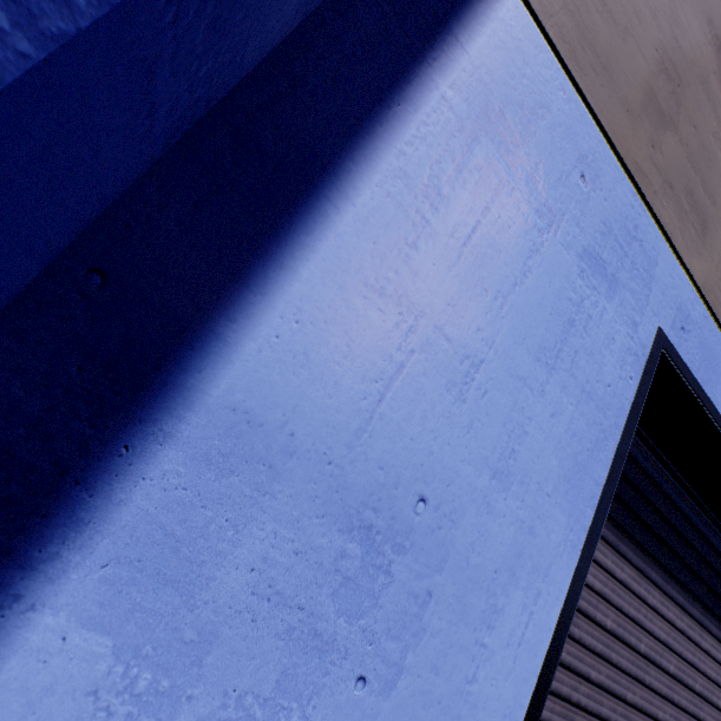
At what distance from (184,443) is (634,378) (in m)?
1.90

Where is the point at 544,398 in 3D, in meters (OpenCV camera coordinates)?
(0.70, 0.14, 1.46)

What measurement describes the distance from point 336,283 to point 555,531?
126cm

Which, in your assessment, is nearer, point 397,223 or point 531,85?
point 397,223

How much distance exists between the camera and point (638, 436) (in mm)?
13325

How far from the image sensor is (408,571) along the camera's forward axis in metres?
1.13

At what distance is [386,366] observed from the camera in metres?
1.11

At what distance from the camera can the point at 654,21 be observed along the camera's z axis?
1969 mm

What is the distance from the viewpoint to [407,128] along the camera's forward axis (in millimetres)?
1175

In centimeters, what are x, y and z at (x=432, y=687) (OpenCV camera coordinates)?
(22, 99, 116)

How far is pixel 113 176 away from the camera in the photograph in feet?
2.33

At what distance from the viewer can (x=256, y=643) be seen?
0.91 m

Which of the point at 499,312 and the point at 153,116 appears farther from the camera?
the point at 499,312

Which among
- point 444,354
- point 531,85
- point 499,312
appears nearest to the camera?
point 444,354

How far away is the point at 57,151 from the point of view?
0.51 m

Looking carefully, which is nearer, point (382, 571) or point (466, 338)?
point (382, 571)

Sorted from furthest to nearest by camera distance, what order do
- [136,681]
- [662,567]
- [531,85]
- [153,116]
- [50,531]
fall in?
[662,567]
[531,85]
[136,681]
[50,531]
[153,116]

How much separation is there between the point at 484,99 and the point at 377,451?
1.28m

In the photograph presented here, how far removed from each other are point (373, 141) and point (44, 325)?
37.7 inches

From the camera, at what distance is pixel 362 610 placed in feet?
3.46

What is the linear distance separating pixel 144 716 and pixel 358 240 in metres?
1.22

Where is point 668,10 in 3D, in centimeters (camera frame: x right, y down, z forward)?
(166, -190, 205)

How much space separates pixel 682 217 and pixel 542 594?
205 cm
